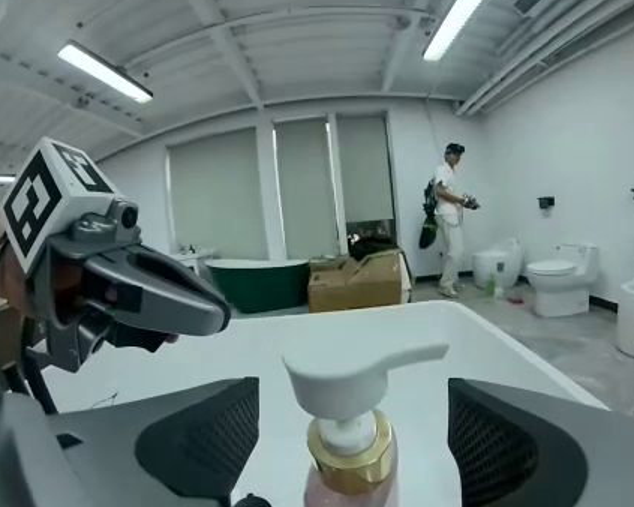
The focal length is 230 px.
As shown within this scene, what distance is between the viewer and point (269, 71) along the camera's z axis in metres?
2.383

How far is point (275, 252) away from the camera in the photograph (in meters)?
3.228

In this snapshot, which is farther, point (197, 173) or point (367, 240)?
point (197, 173)

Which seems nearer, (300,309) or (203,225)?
(300,309)

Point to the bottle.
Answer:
(345,483)

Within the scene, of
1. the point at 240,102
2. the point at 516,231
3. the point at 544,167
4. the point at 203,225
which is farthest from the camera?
the point at 203,225

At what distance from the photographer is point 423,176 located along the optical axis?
2.900m

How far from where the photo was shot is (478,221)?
283.9cm

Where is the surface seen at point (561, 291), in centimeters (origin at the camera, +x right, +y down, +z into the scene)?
(205.7, 29.7, 123.3)

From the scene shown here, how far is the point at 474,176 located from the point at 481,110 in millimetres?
1093

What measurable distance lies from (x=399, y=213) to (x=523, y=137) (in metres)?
1.969

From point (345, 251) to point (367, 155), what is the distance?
4.701 ft

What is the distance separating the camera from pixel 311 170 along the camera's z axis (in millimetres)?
3163

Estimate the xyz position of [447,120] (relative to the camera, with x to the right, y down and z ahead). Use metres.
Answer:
(1.858, -2.032, 2.765)

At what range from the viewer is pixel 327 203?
3.196m

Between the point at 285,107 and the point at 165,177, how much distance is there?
208.4 centimetres

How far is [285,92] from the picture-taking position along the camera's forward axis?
2734 millimetres

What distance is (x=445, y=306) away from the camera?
69.9 cm
